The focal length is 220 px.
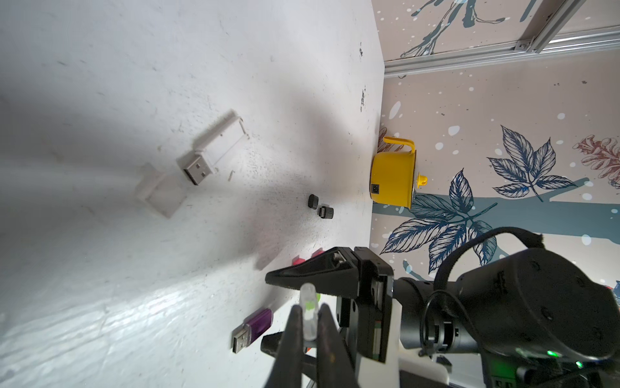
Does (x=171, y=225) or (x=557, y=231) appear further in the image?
(x=557, y=231)

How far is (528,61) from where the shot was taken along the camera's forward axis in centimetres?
65.0

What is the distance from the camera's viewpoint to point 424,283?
207 mm

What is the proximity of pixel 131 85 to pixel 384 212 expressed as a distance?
0.801 metres

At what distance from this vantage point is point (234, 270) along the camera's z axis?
0.172 meters

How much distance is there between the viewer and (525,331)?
129 millimetres

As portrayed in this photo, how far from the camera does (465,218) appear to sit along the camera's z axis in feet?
2.246

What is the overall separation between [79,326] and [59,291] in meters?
0.017

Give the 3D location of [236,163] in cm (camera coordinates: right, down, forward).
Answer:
(-5.4, -1.8, 16.3)

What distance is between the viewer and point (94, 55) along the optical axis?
88mm

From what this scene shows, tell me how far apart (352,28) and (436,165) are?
0.524 metres

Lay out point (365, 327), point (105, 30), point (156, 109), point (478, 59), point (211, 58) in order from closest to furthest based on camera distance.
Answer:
point (105, 30)
point (156, 109)
point (211, 58)
point (365, 327)
point (478, 59)

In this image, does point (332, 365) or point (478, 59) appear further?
point (478, 59)

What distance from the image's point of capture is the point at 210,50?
136mm

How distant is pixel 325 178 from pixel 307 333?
26.1 cm

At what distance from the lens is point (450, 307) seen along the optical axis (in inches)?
6.94

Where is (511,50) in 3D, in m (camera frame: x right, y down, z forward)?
(0.614, -0.393, 0.656)

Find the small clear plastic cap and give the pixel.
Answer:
(308, 295)
